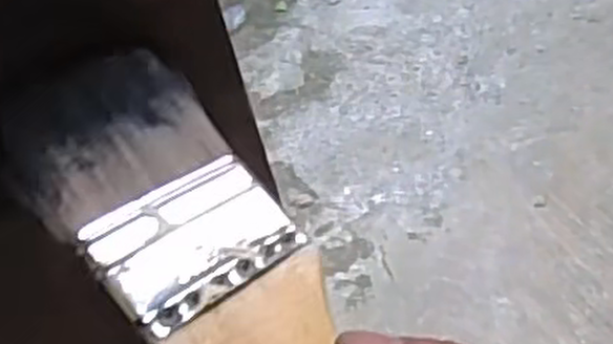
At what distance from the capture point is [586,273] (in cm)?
180.9

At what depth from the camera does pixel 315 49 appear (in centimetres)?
237.9

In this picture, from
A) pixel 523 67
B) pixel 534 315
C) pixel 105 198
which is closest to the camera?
pixel 105 198

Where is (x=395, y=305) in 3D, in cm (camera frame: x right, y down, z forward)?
(20.3, 30.2, 184.7)

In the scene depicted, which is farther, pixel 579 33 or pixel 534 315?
pixel 579 33

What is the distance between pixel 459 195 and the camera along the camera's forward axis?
6.510 feet

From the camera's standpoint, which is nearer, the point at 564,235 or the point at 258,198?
the point at 258,198

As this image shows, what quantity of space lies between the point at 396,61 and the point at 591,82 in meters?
0.550

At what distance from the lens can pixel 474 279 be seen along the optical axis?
73.11 inches

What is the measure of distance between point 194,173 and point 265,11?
2.341 m

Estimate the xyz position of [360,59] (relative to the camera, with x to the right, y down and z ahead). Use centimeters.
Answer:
(15.7, -32.6, 232.9)

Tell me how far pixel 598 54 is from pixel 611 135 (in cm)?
30.5

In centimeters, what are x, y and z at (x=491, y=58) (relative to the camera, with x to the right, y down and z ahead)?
(52.5, -32.3, 225.2)

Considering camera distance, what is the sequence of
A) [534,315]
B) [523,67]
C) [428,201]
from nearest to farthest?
[534,315] → [428,201] → [523,67]

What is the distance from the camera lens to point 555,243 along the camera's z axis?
72.96 inches

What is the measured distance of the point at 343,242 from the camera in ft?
6.397

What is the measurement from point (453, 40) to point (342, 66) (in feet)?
1.087

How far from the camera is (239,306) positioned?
0.625 feet

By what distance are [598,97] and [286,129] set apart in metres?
0.851

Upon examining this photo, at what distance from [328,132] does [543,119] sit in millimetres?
574

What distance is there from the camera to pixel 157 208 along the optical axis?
200 mm

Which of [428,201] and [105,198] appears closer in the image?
[105,198]

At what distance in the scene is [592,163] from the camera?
1.992m
